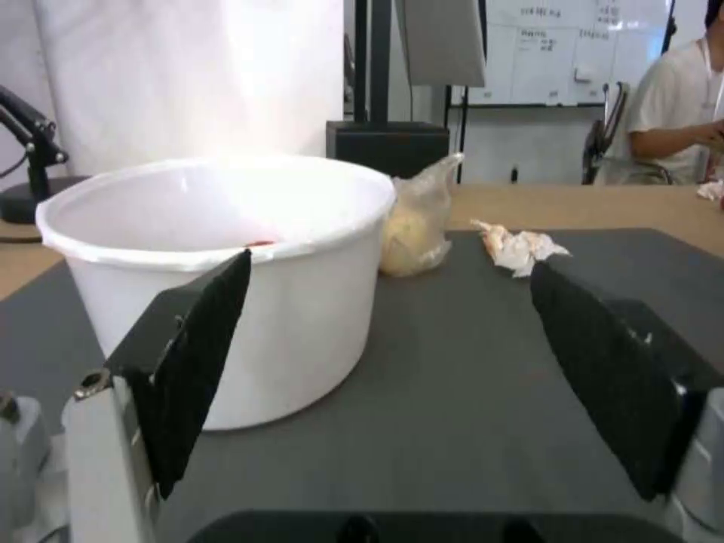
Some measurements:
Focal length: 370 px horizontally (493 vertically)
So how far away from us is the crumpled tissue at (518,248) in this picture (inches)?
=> about 15.8 inches
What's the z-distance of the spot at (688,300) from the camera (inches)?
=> about 13.6 inches
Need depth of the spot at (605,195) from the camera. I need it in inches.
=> about 27.9 inches
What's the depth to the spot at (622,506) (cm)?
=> about 17.7 centimetres
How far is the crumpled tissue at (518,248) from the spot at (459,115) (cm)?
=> about 257.9 centimetres
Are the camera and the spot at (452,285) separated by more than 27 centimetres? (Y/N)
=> Y
